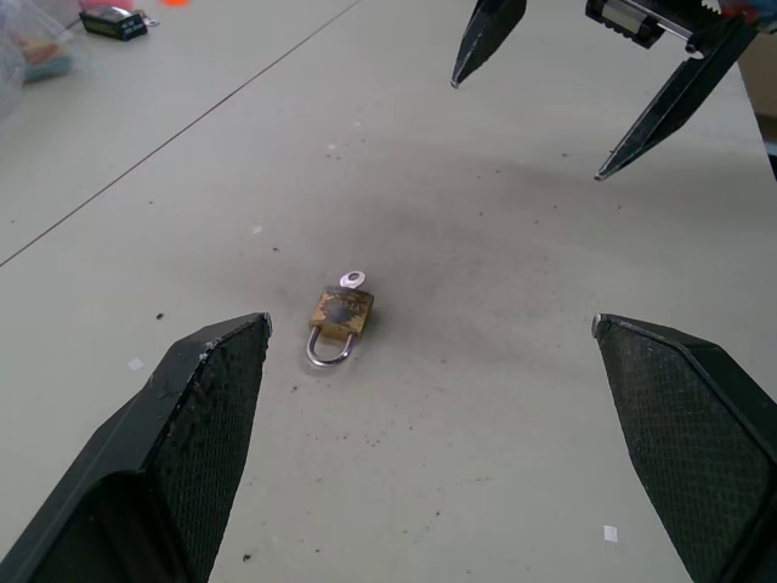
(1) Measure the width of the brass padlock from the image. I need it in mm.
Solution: around 23 mm
